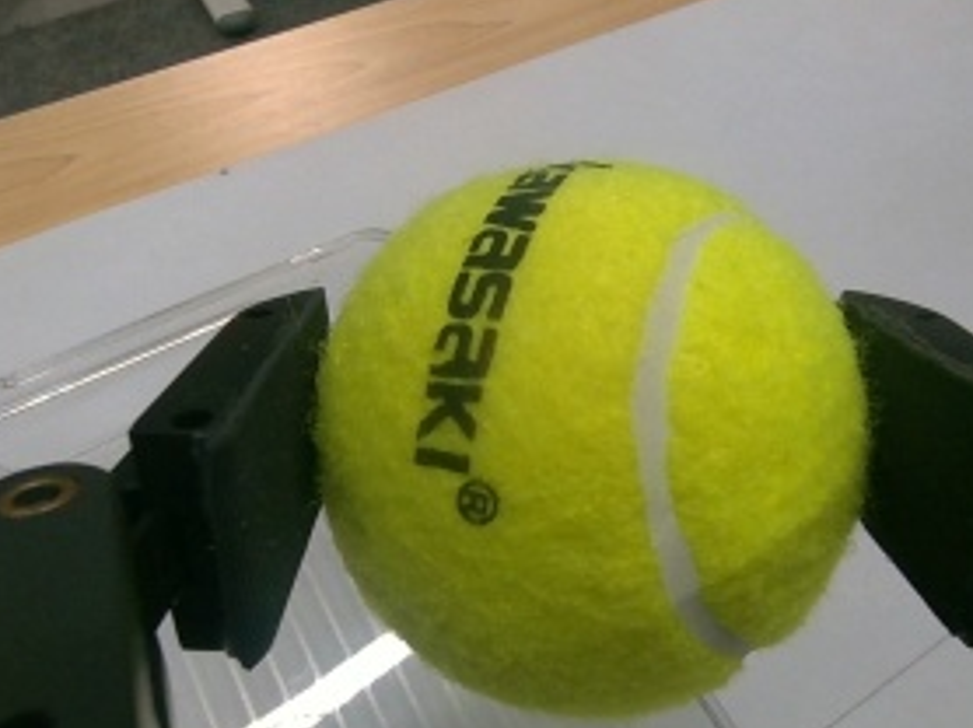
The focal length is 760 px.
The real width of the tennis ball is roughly 6.5 centimetres.
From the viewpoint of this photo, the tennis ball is 7.6 centimetres away.
